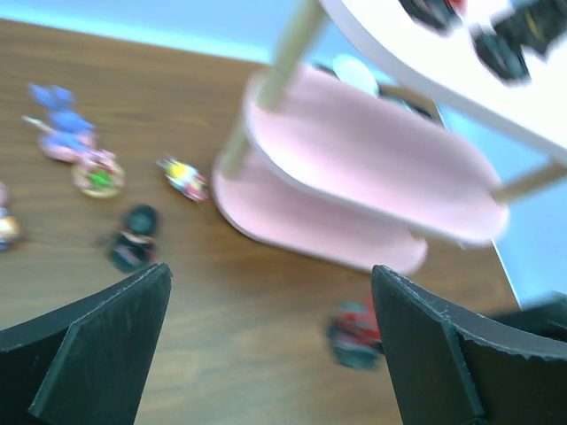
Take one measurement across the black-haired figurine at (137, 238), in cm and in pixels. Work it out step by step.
Actual size ≈ 5.2 cm
Edges: (113, 235), (154, 241)
Apparent size = √((154 − 113)² + (241 − 235)²) = 41 px
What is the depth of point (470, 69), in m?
0.25
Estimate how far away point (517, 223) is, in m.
0.77
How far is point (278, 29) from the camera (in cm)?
65.6
